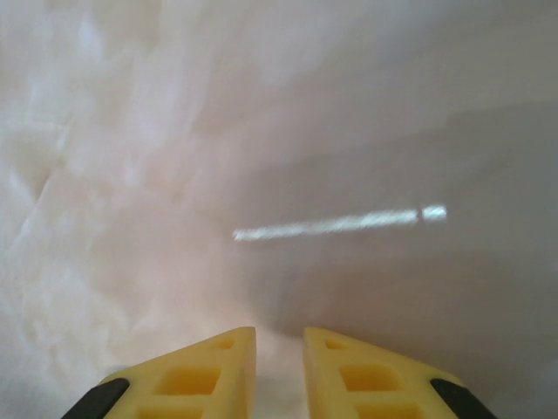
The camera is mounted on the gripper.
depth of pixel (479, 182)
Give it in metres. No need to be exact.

Roughly 0.07 metres.

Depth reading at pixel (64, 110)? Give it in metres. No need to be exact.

Roughly 0.13 metres.

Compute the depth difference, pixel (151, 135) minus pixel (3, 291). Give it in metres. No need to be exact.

Roughly -0.07 metres.

